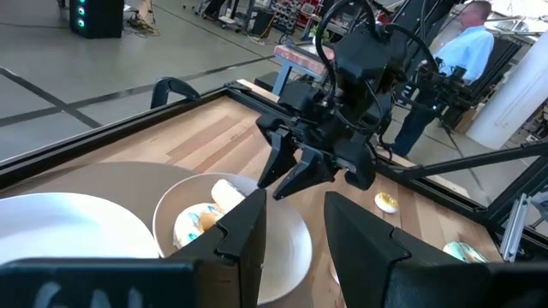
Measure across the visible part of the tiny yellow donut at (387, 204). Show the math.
Real size ≈ 5.2 cm
Edge pixels: (377, 195), (396, 212)
Size in the image = √((396 − 377)² + (212 − 195)²) = 25 px
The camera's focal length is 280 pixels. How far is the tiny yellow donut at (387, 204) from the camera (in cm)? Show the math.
Depth = focal length × real size ÷ size in the image = 280 × 5.2 ÷ 25 = 58.2 cm
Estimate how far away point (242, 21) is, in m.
5.618
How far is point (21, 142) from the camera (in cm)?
159.6
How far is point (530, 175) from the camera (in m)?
0.598
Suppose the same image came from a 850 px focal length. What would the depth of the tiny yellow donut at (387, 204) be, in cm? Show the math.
Depth = focal length × real size ÷ size in the image = 850 × 5.2 ÷ 25 = 176.8 cm
